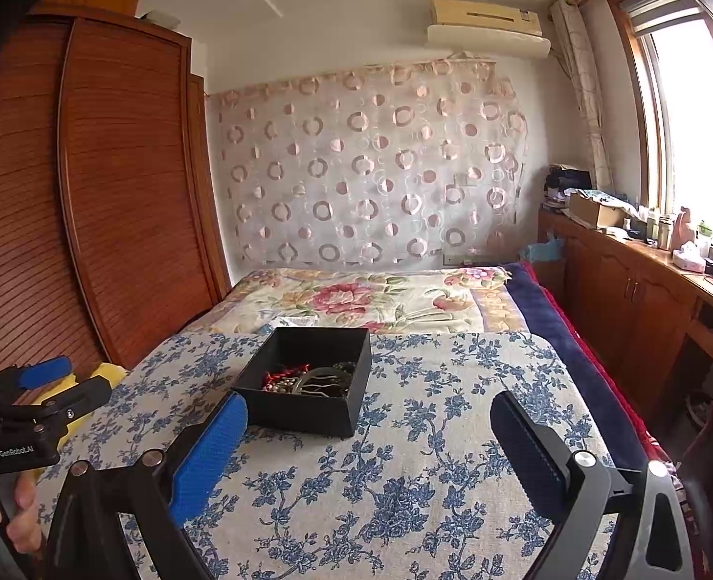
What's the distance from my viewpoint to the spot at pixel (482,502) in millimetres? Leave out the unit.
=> 187
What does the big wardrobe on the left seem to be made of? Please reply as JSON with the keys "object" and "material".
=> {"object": "wardrobe", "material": "wood"}
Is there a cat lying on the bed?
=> No, there isn't.
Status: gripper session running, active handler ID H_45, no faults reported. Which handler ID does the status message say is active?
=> The active handler ID is H_45.
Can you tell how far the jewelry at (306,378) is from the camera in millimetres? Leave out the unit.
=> 329
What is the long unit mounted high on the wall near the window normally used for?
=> It is an air conditioner, normally used to cool or heat the room.
